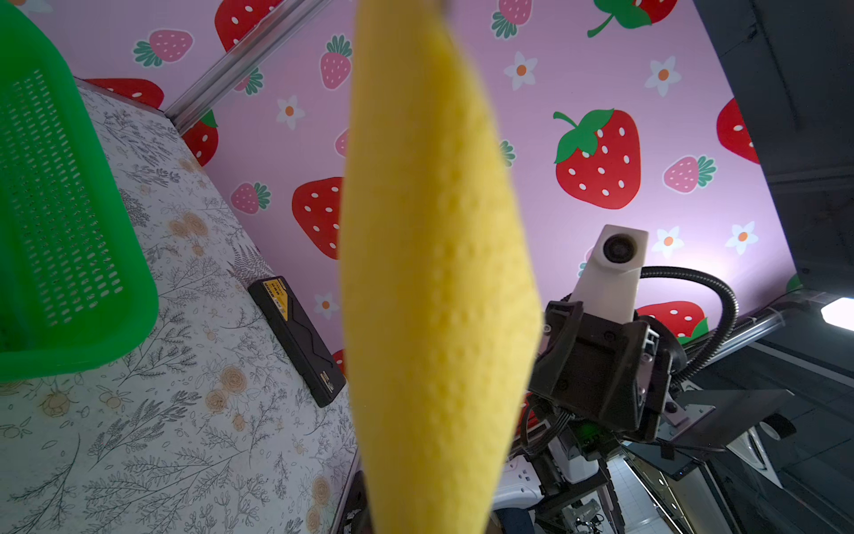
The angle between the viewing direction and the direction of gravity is 84°.
